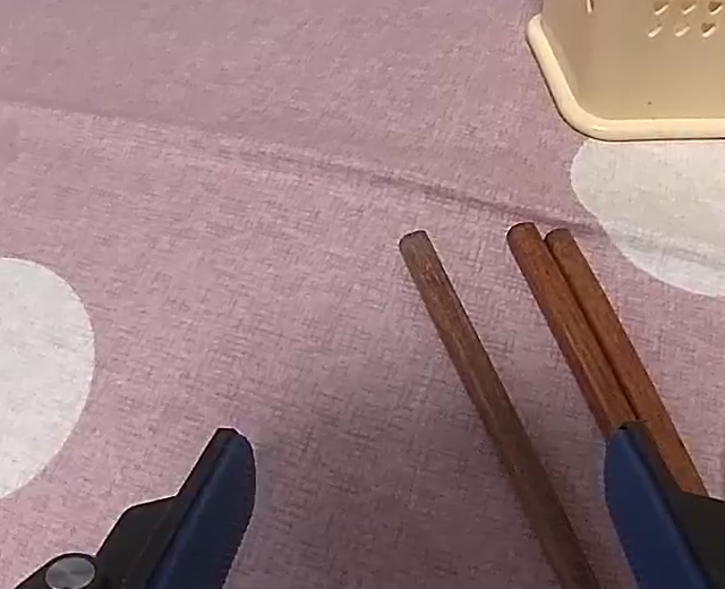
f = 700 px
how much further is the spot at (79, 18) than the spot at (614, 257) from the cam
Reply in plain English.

The gap is 6.7 cm.

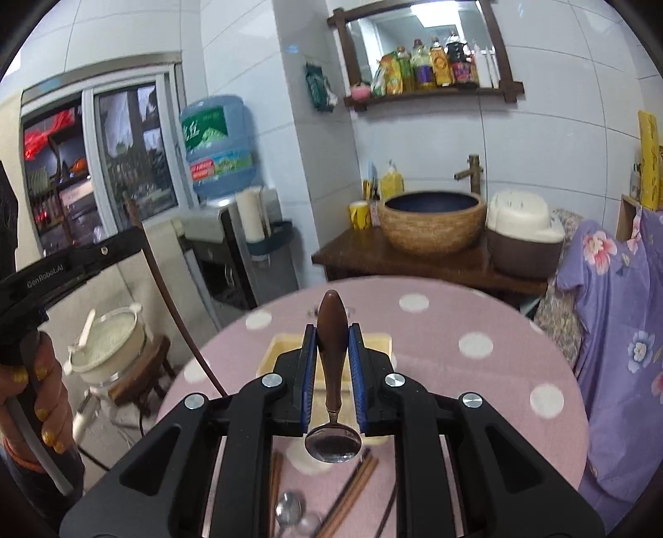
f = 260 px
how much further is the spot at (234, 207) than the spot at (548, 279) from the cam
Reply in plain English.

The gap is 29.7 cm.

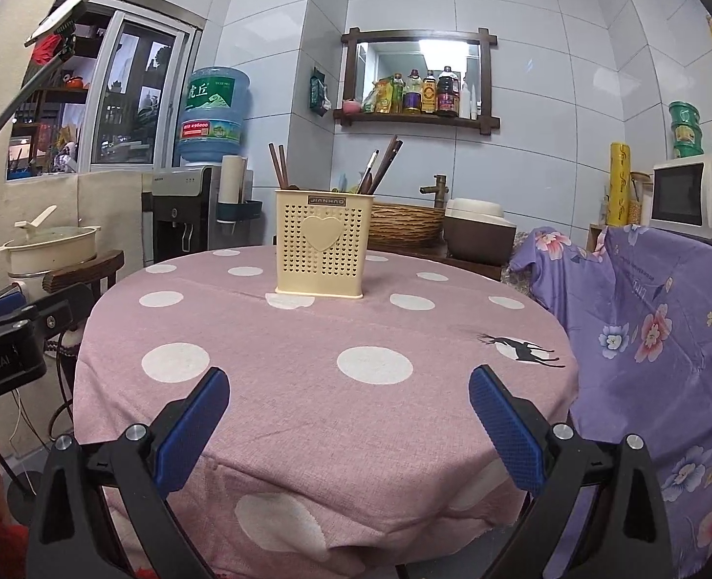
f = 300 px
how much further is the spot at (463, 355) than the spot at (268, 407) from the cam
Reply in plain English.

The gap is 10.3 cm.

